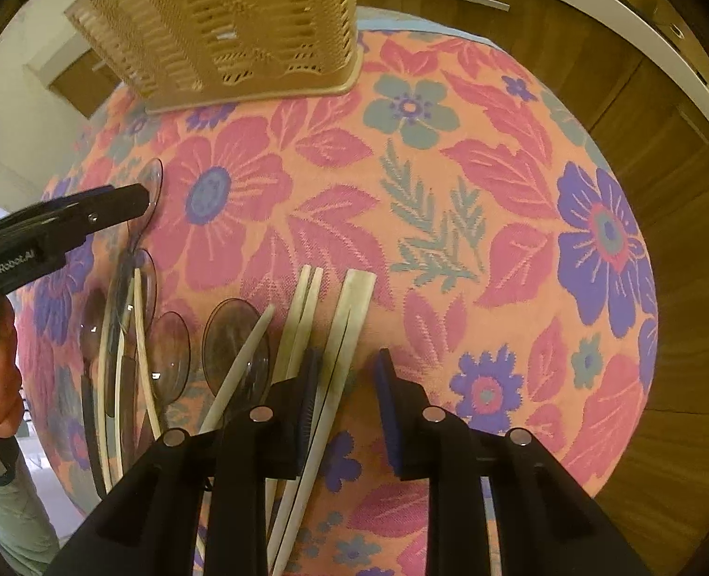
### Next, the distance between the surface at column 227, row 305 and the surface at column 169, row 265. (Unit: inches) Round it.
Approximately 2 in.

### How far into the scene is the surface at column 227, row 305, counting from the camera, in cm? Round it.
Depth: 14 cm.

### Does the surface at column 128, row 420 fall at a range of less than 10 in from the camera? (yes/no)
Yes

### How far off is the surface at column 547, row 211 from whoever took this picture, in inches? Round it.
It's about 5 in away.

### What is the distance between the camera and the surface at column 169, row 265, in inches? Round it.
Approximately 6 in.

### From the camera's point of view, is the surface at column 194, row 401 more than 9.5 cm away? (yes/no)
Yes

